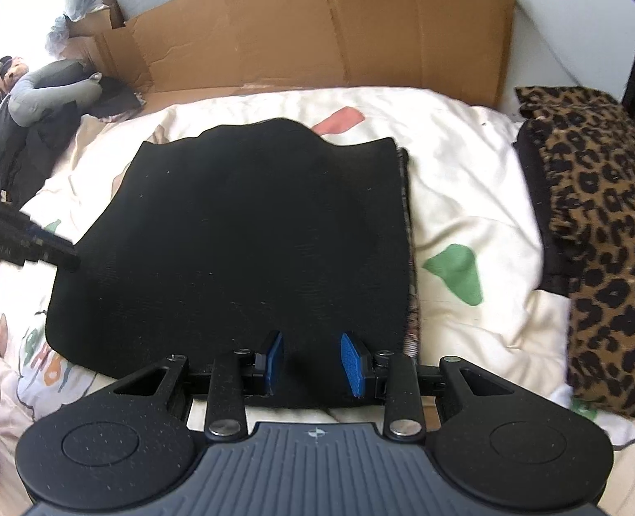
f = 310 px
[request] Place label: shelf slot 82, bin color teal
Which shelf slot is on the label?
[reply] The label gives shelf slot 82.
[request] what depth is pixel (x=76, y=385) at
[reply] 190 millimetres
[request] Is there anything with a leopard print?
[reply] Yes, there is a leopard-print fabric item on the right.
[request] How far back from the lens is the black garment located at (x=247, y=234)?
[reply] 231 millimetres
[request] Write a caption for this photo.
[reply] A robot gripper reaches toward a black piece of material lying on a cream patterned sheet.
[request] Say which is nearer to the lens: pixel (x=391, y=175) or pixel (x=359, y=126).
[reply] Pixel (x=391, y=175)
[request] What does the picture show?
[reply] A black gripper with blue-tipped fingers faces a flat black item on a cream sheet, with leopard-print fabric to the right and cardboard behind.
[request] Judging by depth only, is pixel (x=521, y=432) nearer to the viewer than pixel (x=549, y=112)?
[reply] Yes
